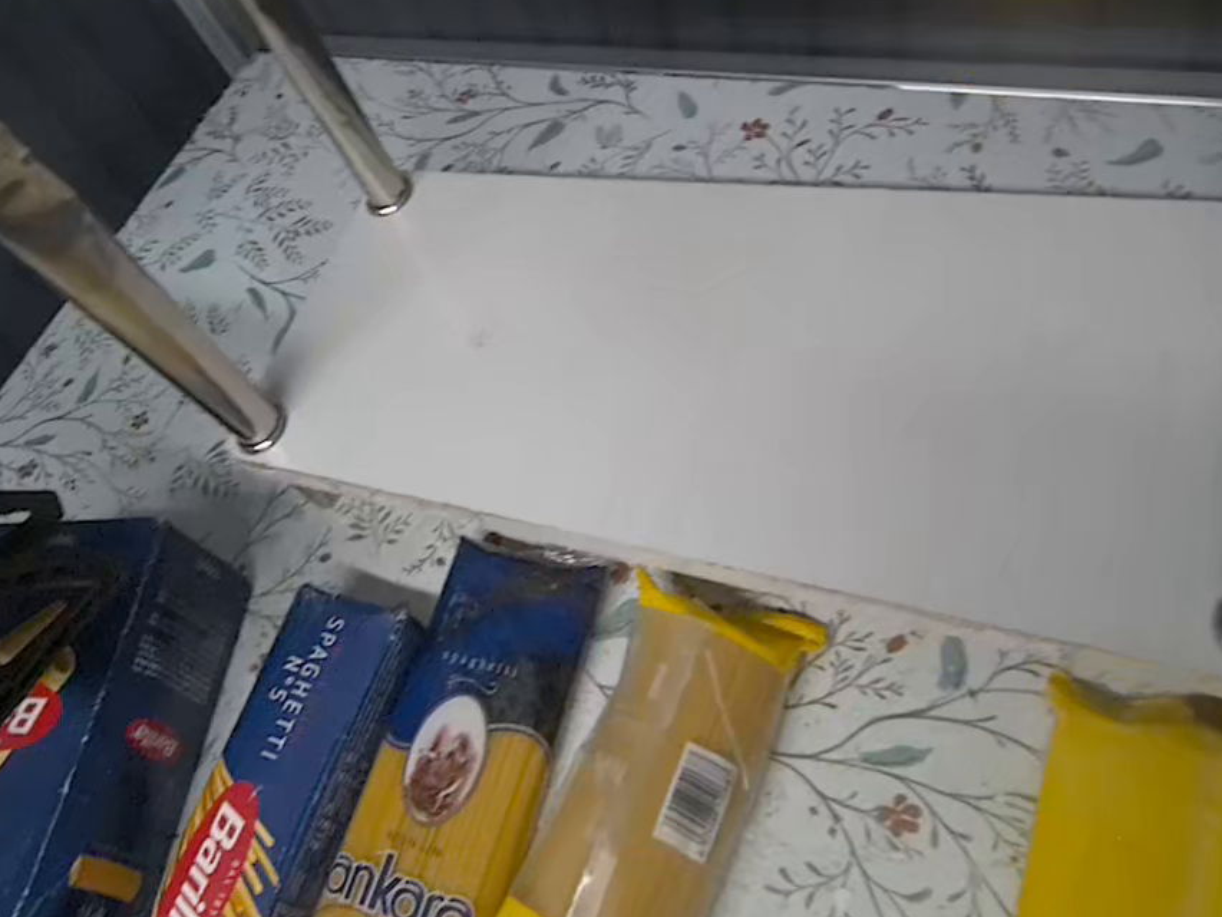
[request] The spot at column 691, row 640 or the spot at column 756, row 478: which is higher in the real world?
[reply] The spot at column 756, row 478.
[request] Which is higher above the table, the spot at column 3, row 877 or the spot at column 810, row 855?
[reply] The spot at column 3, row 877.
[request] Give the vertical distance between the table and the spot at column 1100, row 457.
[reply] ~6.5 cm.
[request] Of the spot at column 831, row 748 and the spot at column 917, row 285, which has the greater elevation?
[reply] The spot at column 917, row 285.
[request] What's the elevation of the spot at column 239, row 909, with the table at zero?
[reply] ~3.7 cm.
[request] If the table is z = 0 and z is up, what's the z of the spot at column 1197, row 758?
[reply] ~2.5 cm.
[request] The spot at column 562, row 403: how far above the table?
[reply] ~6.6 cm.
